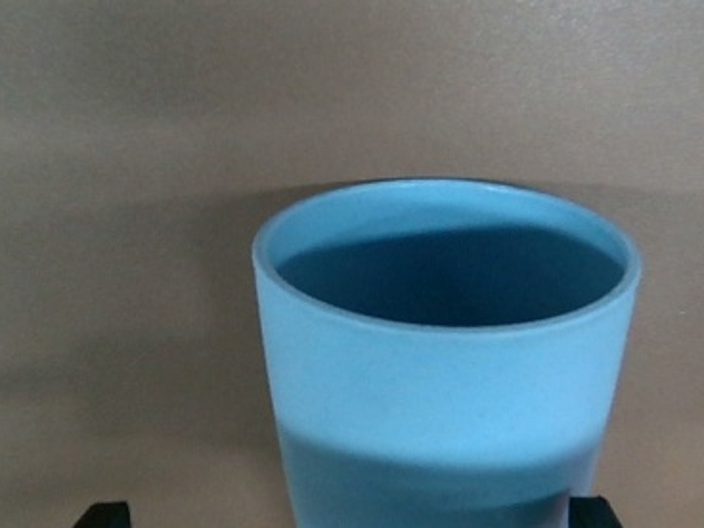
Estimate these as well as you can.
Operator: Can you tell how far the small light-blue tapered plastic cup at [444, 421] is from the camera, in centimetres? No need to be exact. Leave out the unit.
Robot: 13
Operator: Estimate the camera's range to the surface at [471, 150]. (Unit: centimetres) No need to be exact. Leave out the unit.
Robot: 18
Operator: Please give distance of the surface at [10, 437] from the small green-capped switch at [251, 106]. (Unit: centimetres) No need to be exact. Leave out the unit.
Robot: no small green-capped switch in view
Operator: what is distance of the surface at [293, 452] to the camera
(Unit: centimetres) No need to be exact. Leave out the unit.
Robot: 16
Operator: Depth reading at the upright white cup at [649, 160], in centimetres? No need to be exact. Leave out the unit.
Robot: no upright white cup in view
